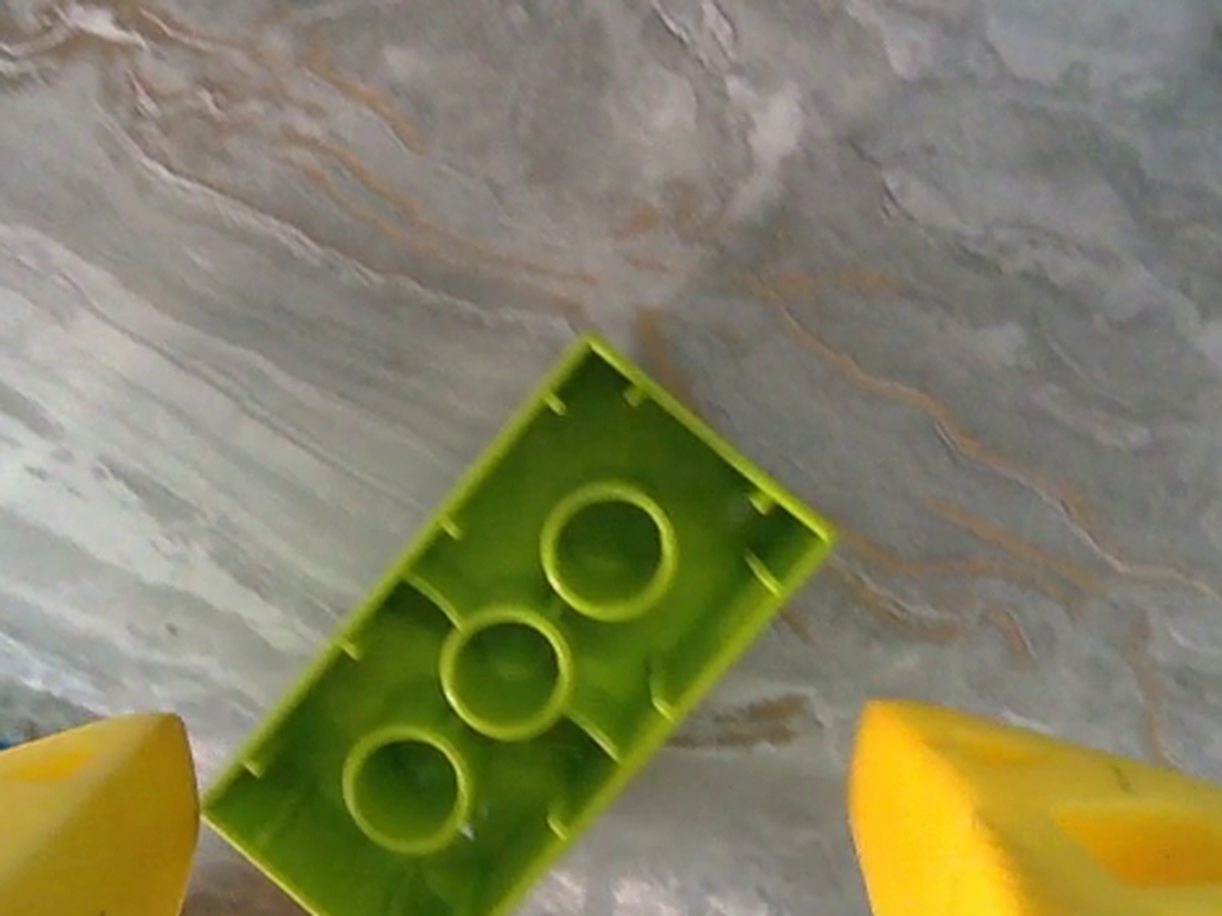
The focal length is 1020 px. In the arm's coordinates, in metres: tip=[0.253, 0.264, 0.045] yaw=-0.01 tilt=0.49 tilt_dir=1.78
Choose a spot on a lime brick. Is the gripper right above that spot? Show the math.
Lime brick: at (525, 657)
Spot straight below the gripper: (533, 728)
Gap right in the picture ≈ -0.001 m
Gap up in the picture ≈ 0.007 m
Picture right, in the arm's axes = (cos(yaw), sin(yaw)) = (cos(-0.01), sin(-0.01)) = (1.000, -0.010)
Picture up, in the arm's axes = (-sin(yaw), cos(yaw)) = (0.010, 1.000)
Move = gap right × picture right + gap up × picture up = -0.001 × (1.000, -0.010) + 0.007 × (0.010, 1.000) = (-0.001, 0.007) m
Goal = tip + move = (0.253, 0.264) + (-0.001, 0.007) = (0.252, 0.271) m
Length of the move = √((-0.001)² + 0.007²) = 0.007 m
Lined up (within 0.02 m)? 0.007 < 0.02, so yes
